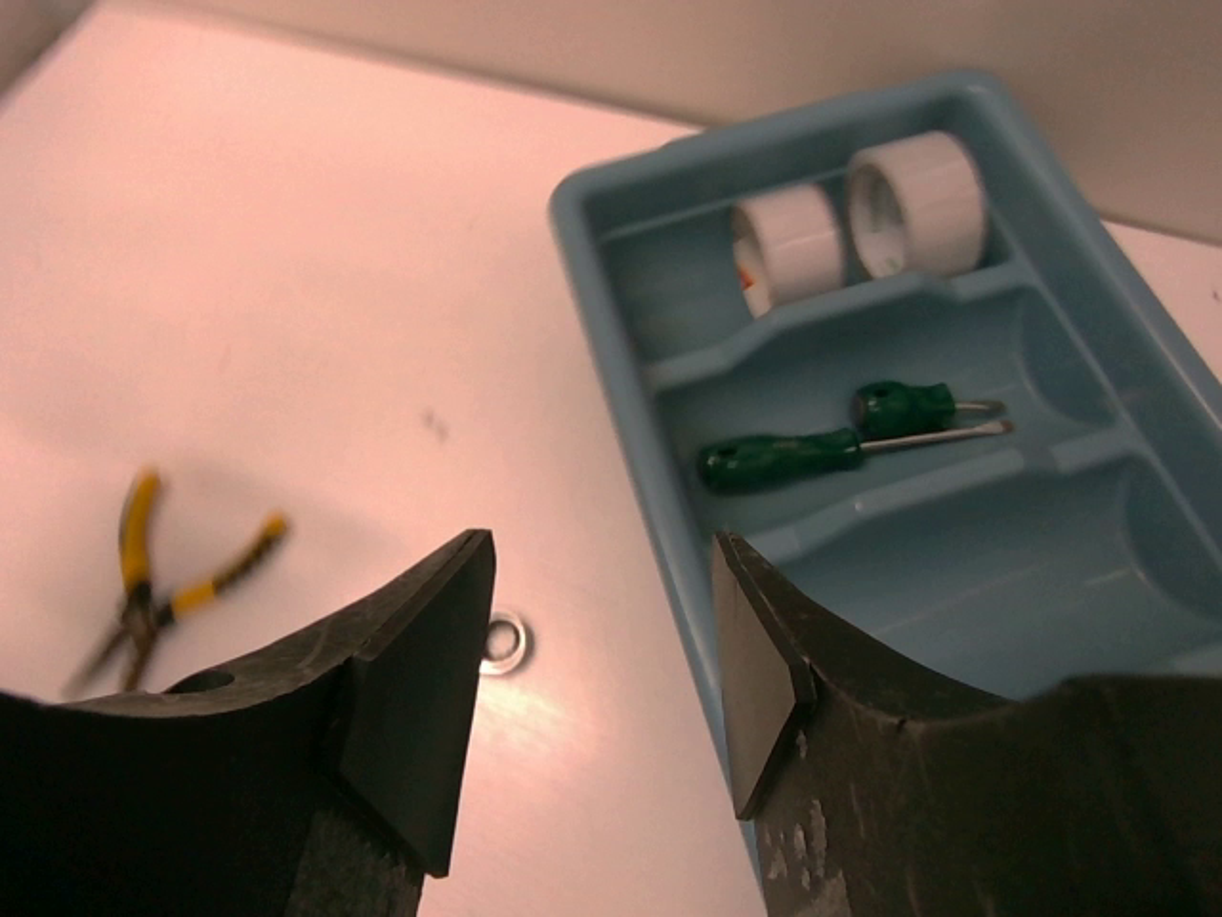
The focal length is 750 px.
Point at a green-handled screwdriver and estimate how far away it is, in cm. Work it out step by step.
Position in the image: (749, 463)
Edge pixels: (700, 471), (1005, 420)
Apparent span = √((1005 - 700)² + (471 - 420)²) = 309 px
True span ≈ 19.2 cm
Depth = focal length · true span / apparent span = 750 · 19.2 / 309 = 46.6 cm
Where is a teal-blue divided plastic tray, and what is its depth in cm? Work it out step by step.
Position in the image: (1028, 558)
Edge pixels: (641, 501), (1181, 333)
Apparent span = √((1181 - 641)² + (501 - 333)²) = 566 px
True span ≈ 29.5 cm
Depth = focal length · true span / apparent span = 750 · 29.5 / 566 = 39.1 cm
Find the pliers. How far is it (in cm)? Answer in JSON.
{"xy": [142, 616], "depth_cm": 46.1}
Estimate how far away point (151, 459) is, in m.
0.514
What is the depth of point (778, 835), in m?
0.085
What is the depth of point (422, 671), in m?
0.100
